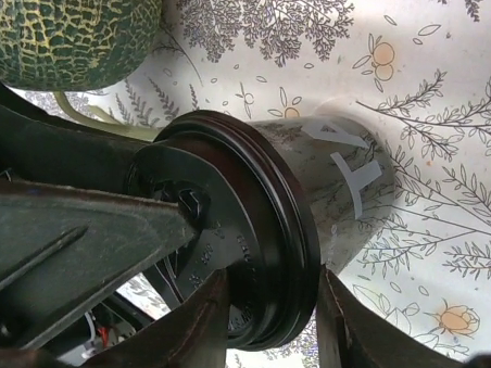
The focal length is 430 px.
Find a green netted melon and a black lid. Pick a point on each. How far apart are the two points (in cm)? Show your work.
Green netted melon: at (50, 24), depth ≈ 19.1 cm
Black lid: at (211, 165), depth ≈ 13.4 cm
Offset across the image ≈ 11.0 cm
Depth offset = 19.1 − 13.4 = 5.7 cm
Straight-line distance = √(offset across the image² + depth offset²) = √(11.0² + 5.7²) = 12.4 cm
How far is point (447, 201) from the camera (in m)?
0.196
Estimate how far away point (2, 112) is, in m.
0.179
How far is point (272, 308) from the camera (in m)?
0.140
